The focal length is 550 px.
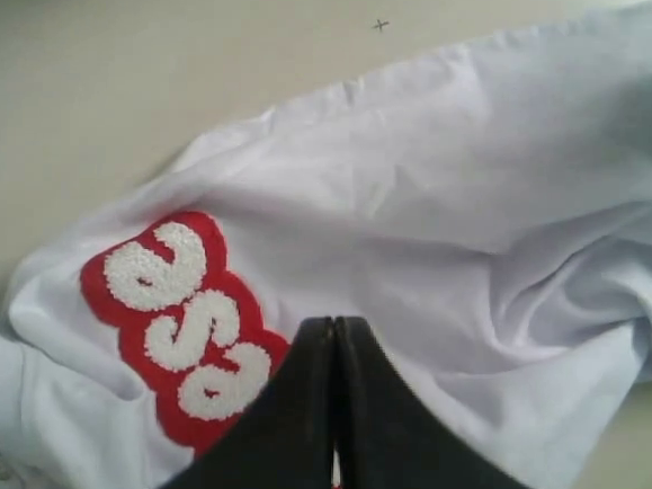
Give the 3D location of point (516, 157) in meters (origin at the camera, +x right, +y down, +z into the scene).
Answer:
(0.109, -0.050, 0.316)

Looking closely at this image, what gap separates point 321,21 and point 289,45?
24 mm

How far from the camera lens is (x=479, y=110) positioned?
1.047 ft

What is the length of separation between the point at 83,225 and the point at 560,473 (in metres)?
0.276

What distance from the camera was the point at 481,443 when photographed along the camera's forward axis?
0.285 meters

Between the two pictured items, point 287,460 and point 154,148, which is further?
point 154,148

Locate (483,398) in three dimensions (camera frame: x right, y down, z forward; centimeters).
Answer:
(8.2, 8.0, 29.5)

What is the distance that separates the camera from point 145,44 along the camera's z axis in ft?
1.000

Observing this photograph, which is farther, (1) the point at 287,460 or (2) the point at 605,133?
(2) the point at 605,133

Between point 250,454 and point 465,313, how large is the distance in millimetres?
247

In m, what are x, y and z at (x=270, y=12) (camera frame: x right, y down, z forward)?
(-0.032, -0.134, 0.316)

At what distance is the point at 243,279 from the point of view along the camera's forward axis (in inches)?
11.58

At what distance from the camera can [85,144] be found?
0.971 ft

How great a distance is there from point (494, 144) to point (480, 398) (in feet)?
0.459

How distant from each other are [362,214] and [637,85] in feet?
0.633

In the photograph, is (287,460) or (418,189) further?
(418,189)

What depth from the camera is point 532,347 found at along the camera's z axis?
30.4 centimetres

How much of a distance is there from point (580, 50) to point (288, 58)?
18.0 cm

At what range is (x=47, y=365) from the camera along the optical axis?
0.273 m

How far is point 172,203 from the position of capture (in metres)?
0.297

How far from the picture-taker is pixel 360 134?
0.306 metres
